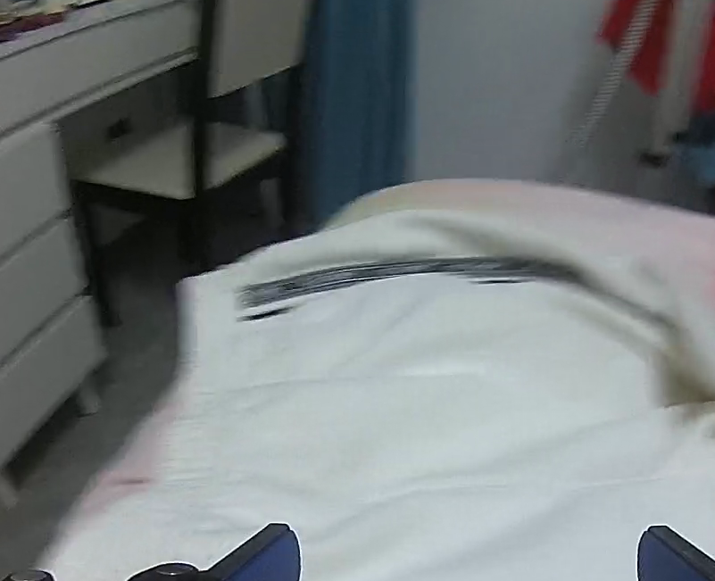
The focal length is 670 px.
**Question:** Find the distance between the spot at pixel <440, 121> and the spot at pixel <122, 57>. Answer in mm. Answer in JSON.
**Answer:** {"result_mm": 971}

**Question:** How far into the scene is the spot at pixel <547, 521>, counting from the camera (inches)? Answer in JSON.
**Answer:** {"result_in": 12.5}

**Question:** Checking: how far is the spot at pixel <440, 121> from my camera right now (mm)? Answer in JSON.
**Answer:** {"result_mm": 1887}

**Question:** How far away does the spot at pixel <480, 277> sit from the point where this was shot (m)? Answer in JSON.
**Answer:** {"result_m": 0.491}

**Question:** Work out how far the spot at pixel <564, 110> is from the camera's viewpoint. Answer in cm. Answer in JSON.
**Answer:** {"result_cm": 169.4}

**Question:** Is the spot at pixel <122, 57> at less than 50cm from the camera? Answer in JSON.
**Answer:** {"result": false}

